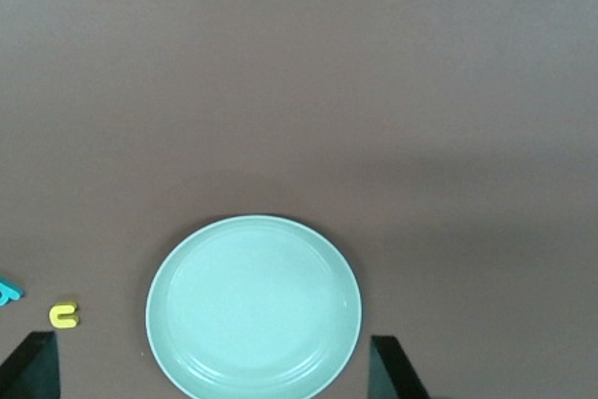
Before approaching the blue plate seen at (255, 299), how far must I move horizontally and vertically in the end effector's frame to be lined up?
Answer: 1.5 cm right / 11.8 cm down
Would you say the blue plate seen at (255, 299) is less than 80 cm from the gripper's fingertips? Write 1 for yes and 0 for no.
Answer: 1
